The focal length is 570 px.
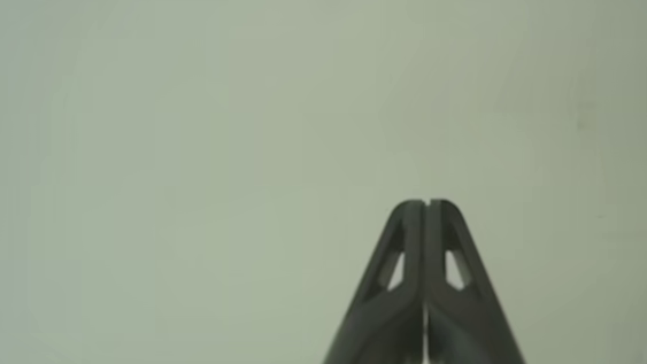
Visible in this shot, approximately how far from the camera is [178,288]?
2.275 ft

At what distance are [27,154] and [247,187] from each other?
20.9 cm

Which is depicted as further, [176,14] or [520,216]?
[520,216]

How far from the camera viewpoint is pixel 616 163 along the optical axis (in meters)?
0.624

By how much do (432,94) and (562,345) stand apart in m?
0.408

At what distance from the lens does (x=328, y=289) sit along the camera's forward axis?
0.696 m

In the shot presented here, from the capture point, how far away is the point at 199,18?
22.47 inches

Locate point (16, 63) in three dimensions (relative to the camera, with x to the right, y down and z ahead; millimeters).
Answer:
(-275, -107, 589)

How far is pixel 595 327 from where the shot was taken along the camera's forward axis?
0.723m

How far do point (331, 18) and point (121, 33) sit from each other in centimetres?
19.2

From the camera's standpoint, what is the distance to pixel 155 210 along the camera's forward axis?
653 millimetres

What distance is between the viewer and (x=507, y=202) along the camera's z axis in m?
0.646

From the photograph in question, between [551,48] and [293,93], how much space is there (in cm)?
27.2

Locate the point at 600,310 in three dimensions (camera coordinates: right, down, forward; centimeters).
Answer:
(37.2, 17.6, 71.2)

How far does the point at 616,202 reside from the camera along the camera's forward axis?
2.116 ft

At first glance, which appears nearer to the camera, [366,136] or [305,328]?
[366,136]

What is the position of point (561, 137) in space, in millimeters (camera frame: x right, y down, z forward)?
(267, -52, 612)

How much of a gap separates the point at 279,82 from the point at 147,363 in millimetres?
386

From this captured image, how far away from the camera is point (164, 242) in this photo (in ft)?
2.195

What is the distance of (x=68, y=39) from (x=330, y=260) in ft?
1.110
